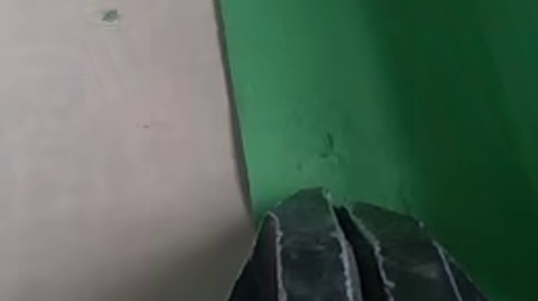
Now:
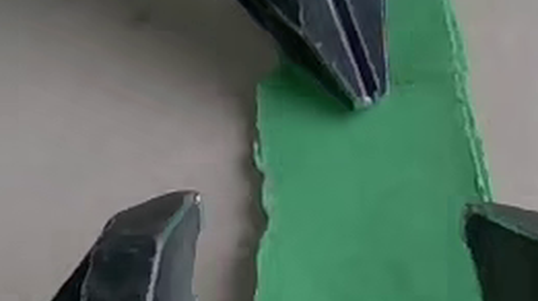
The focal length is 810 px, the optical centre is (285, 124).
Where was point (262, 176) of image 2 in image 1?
moved
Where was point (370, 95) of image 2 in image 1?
moved
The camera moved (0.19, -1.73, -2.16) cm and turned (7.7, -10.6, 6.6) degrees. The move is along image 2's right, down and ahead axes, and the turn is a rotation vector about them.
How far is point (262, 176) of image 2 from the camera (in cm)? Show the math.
In image 1: it moved, so can't triangulate
Estimated depth ≈ 15.4 cm
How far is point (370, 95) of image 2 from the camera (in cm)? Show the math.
In image 1: it moved, so can't triangulate
Estimated depth ≈ 15.3 cm
